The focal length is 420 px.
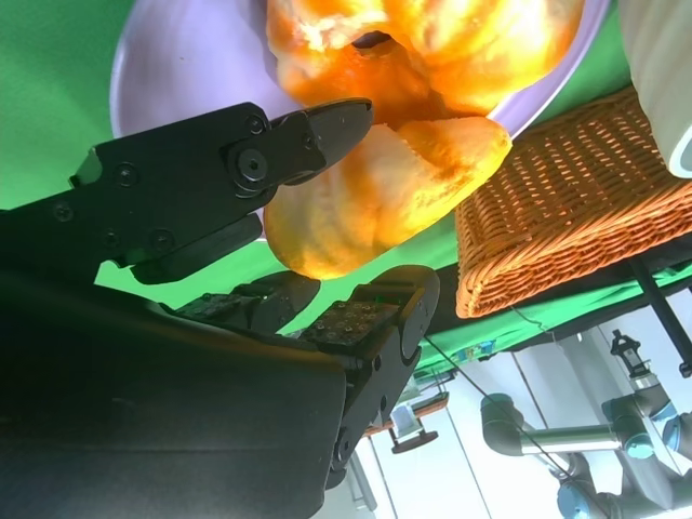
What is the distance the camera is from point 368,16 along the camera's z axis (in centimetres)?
12.5

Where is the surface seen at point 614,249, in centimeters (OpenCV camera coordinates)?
(24.2, -0.8, 38.3)

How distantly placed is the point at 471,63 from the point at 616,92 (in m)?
0.201

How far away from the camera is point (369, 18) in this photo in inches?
4.96

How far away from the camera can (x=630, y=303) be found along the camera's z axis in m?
1.023

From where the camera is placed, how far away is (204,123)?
7.6 cm

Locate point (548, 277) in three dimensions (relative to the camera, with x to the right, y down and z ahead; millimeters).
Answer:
(184, 18, 390)

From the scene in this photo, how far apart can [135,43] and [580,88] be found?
10.05 inches

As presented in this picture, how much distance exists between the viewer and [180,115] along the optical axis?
0.154m

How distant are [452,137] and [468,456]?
1.992m

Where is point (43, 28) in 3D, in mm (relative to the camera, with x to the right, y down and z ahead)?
(-91, -68, 124)

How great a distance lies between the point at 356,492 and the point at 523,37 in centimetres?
140.5

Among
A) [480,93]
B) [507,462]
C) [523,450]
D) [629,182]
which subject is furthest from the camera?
[507,462]

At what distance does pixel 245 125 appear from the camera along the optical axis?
0.271 feet

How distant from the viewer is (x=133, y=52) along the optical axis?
4.61 inches

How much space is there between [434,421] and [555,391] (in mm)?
534

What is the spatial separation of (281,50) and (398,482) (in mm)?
1994

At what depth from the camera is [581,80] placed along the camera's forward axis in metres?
0.255

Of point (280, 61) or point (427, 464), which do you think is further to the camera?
point (427, 464)

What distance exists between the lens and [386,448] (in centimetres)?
187.1

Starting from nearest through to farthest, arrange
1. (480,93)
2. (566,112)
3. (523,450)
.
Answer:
(480,93)
(566,112)
(523,450)

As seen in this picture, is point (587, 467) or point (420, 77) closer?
point (420, 77)

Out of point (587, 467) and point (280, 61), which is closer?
point (280, 61)
